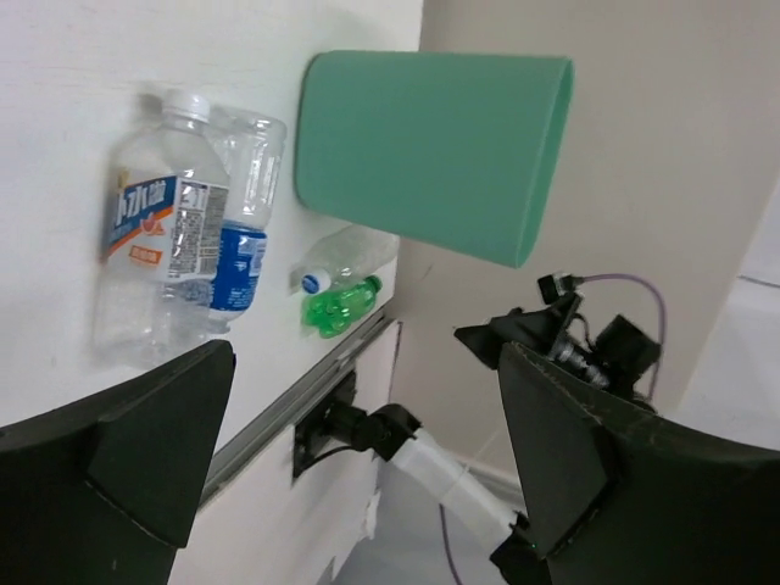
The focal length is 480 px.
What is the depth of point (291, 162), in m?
0.54
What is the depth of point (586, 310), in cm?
86.0
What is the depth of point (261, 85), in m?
0.46
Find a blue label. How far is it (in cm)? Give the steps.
Location: (241, 246)
Edge pixels: (232, 310), (245, 227)
Apparent span = √((245 − 232)² + (310 − 227)²) = 84 px
Physical span ≈ 7.2 cm
Depth = focal length × physical span / apparent span = 480 × 7.2 / 84 = 41.1 cm
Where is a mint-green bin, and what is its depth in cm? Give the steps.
Location: (429, 146)
Edge pixels: (403, 235), (446, 54)
Apparent span = √((446 − 403)² + (235 − 54)²) = 186 px
Physical span ≈ 18.0 cm
Depth = focal length × physical span / apparent span = 480 × 18.0 / 186 = 46.5 cm
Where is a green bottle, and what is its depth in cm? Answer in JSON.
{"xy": [332, 311], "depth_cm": 63.2}
